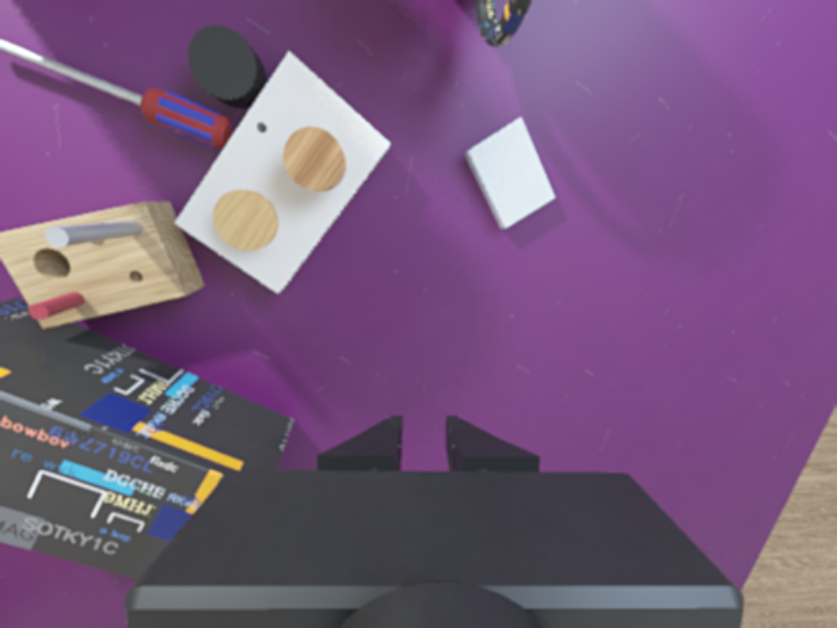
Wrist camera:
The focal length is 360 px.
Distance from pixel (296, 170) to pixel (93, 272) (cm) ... 13.4
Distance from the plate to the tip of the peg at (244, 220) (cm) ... 0.6
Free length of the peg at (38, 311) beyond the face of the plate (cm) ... 2.6
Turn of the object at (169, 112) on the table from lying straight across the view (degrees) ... 21
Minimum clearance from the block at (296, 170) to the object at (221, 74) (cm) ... 0.5
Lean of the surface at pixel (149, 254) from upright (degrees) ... 90
